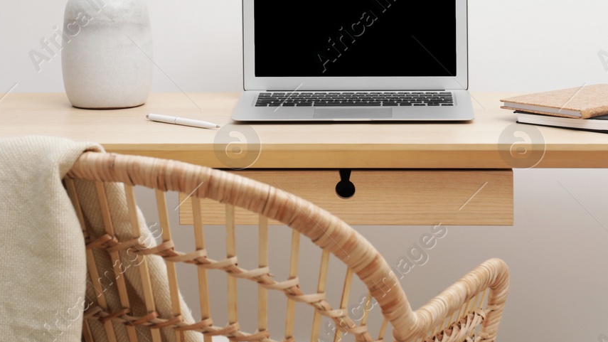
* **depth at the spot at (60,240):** 1.17 metres.
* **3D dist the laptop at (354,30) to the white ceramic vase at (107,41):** 0.36 metres.
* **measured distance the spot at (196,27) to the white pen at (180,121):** 0.33 metres.
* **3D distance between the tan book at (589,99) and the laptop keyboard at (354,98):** 0.34 metres.
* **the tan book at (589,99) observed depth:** 1.67 metres.
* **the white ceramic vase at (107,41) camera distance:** 1.76 metres.
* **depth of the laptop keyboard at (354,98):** 1.75 metres.
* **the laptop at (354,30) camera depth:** 1.78 metres.
